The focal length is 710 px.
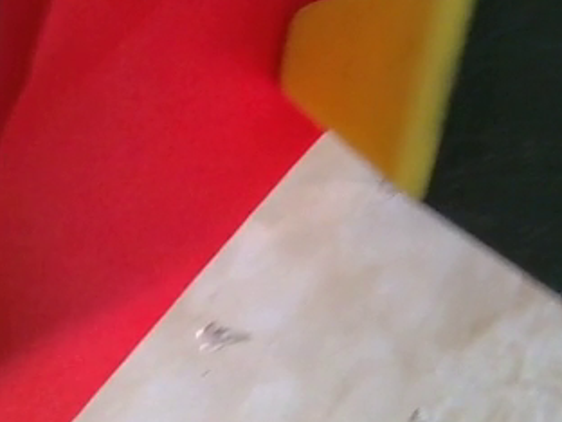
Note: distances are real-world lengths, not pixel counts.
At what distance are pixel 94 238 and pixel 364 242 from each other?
0.07m

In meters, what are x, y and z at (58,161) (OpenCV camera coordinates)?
(-0.034, -0.008, 0.105)

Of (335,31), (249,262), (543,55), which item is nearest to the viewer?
(543,55)

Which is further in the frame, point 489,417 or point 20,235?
point 489,417

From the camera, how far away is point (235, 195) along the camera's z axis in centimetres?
13.2

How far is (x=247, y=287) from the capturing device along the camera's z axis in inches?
5.53

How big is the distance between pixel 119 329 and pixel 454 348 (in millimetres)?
110

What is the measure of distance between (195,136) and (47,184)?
0.03m

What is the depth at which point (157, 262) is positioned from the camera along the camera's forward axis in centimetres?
12.3

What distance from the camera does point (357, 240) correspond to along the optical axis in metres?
0.16

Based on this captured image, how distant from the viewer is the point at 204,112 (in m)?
0.12

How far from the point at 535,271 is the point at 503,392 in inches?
5.53

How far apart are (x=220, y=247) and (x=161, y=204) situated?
0.056 feet

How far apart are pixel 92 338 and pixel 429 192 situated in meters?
0.06

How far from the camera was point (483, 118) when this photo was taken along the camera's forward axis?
0.317 feet

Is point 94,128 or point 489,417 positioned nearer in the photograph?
point 94,128

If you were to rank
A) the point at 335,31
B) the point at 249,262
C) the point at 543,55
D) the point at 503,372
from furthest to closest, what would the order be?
the point at 503,372
the point at 249,262
the point at 335,31
the point at 543,55

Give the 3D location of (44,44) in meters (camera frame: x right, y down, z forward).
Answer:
(-0.034, -0.024, 0.099)

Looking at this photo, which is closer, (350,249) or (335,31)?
(335,31)

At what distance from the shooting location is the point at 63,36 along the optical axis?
101 millimetres

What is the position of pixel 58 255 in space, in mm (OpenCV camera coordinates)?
(-35, 7, 109)

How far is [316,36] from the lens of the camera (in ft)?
0.39

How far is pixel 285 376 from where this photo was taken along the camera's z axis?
15.5cm
